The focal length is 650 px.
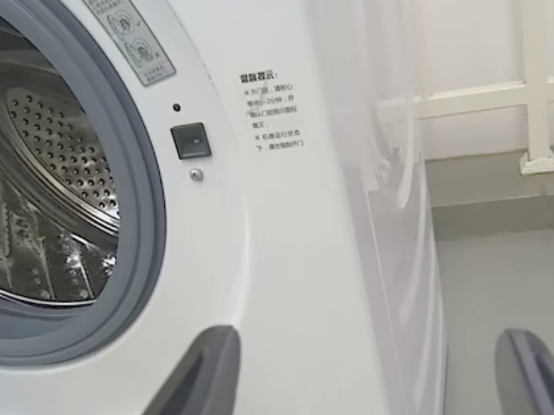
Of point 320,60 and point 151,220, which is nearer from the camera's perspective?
point 320,60

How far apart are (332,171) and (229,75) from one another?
0.257 feet

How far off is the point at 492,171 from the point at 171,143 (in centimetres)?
88.7

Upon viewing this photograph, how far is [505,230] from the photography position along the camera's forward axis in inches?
43.43

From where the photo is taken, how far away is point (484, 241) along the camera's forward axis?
110.6 cm

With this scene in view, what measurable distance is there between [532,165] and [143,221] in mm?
875

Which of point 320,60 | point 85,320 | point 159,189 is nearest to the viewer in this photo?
point 320,60

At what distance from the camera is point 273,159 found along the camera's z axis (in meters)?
0.382

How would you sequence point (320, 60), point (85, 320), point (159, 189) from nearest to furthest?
1. point (320, 60)
2. point (159, 189)
3. point (85, 320)

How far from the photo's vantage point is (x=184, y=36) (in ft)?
1.242

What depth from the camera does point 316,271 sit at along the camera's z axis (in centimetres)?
40.9

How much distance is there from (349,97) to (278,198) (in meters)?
0.075

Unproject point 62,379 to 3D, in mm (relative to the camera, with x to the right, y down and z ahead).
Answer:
(-173, 141, 537)

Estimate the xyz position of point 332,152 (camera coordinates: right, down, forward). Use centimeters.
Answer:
(3.2, -3.0, 37.4)

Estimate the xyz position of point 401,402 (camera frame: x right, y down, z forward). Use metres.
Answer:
(0.092, 0.146, 0.469)

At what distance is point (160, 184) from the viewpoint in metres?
0.434

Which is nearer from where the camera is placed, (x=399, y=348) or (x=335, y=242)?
(x=335, y=242)

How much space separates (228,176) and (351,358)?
0.147 meters

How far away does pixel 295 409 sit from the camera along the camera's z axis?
466mm

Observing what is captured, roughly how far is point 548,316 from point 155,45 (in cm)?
71.1

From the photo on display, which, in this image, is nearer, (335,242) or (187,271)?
(335,242)

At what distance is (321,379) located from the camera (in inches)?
17.61

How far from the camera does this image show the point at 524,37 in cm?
104.5
